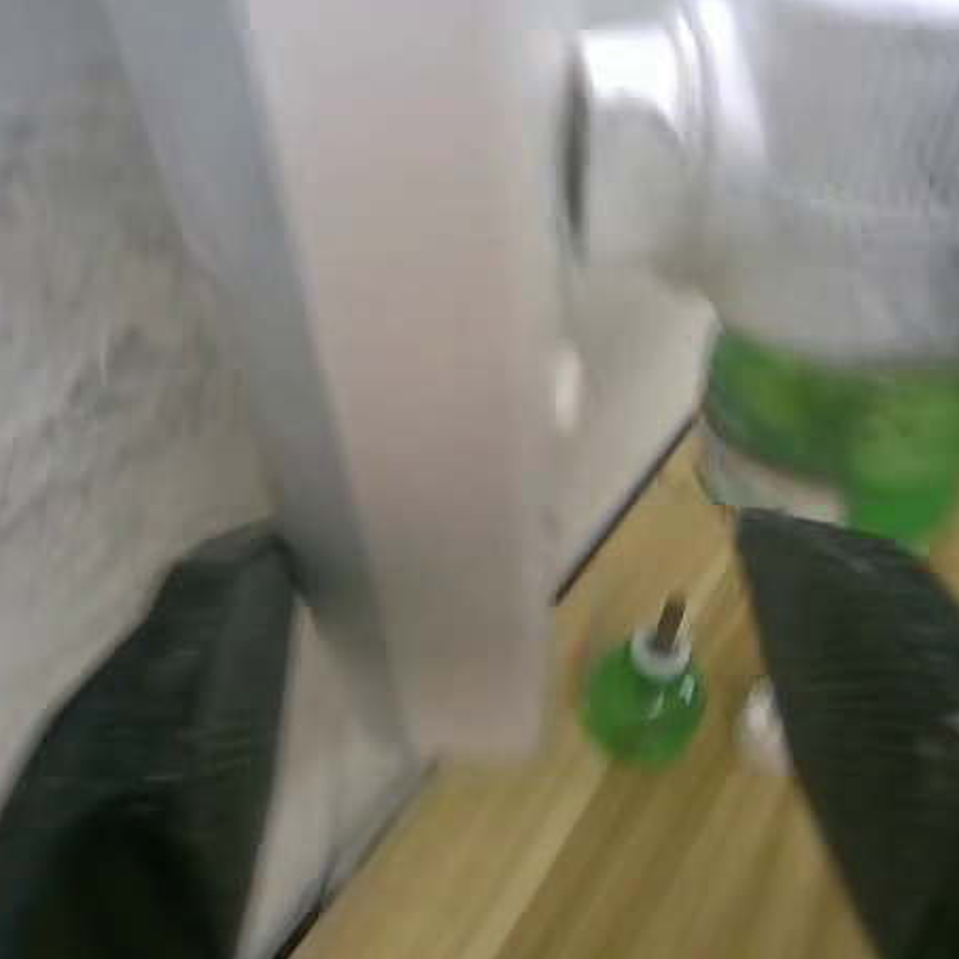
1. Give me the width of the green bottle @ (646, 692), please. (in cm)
4.7cm
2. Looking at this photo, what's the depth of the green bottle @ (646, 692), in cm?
30.6cm
